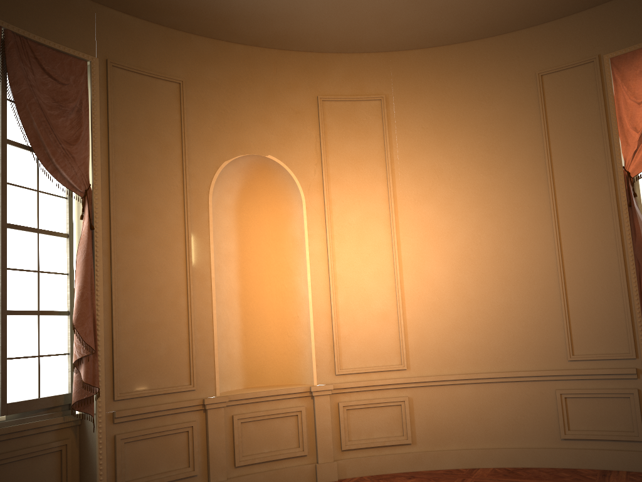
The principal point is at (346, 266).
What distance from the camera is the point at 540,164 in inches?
213

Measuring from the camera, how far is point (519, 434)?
5.28 metres

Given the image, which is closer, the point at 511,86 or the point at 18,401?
the point at 18,401

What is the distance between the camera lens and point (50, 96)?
14.0ft

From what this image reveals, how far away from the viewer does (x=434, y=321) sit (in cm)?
553

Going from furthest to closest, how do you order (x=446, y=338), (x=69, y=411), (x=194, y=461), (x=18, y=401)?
(x=446, y=338) > (x=194, y=461) > (x=69, y=411) > (x=18, y=401)

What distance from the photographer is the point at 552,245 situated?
5315mm

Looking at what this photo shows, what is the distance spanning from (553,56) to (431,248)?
7.27 ft

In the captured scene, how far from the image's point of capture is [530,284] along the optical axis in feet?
17.6

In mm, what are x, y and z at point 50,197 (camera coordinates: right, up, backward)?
(-2324, 543, -4363)

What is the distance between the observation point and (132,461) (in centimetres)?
441

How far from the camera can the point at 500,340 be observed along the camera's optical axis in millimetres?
5403

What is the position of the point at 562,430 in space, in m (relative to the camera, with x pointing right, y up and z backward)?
(1.99, -1.51, -5.13)

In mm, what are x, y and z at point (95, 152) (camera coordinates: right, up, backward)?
(-2031, 925, -4497)

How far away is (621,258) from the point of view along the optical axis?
500 cm

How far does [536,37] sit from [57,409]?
5.45m

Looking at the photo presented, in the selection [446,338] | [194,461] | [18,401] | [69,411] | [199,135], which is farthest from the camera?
[446,338]

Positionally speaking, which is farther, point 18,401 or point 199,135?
point 199,135

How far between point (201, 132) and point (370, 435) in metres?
3.29

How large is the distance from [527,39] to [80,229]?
455 centimetres

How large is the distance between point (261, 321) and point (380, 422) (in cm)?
155

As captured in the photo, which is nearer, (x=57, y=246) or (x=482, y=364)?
(x=57, y=246)

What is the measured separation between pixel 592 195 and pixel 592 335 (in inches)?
51.0
